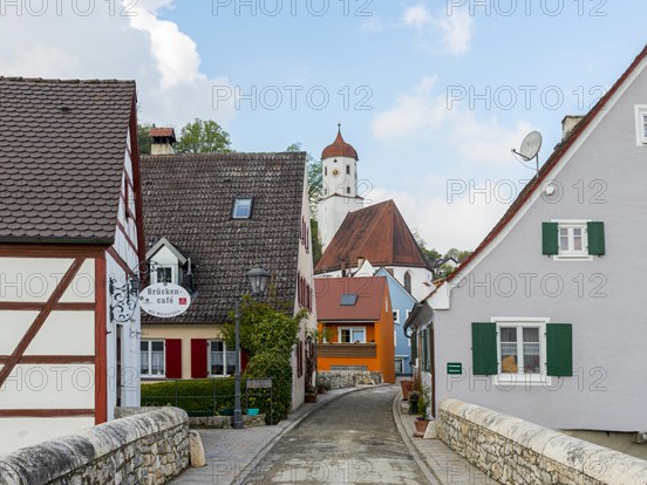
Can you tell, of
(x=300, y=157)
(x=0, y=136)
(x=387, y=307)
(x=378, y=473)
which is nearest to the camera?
(x=378, y=473)

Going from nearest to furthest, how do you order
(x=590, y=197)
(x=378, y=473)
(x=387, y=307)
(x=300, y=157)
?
(x=378, y=473) < (x=590, y=197) < (x=300, y=157) < (x=387, y=307)

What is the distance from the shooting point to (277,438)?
19.2 meters

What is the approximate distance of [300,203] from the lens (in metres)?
28.3

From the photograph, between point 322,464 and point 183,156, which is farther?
point 183,156

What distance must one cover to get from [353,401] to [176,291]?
17.8 meters

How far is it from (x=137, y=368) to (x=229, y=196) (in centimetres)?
1104

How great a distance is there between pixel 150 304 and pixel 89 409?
7.48 ft

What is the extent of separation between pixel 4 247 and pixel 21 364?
76.0 inches

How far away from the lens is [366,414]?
1034 inches

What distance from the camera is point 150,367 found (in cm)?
2617

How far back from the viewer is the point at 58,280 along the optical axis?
14.3m

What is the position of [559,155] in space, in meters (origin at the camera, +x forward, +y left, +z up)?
(19.71, -5.33, 1.97)

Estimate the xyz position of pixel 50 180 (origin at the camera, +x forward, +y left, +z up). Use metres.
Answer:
(15.35, 4.78, 1.08)

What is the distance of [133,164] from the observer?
18436 millimetres

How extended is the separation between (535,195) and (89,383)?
35.7 ft

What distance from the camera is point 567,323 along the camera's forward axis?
19.8 meters

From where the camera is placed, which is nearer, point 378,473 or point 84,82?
point 378,473

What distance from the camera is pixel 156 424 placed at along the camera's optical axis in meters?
12.1

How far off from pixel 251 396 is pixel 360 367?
26228 millimetres

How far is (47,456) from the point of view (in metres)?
7.62

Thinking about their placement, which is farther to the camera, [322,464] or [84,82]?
[84,82]

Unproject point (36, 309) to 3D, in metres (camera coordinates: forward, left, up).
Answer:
(14.15, 4.63, -1.09)
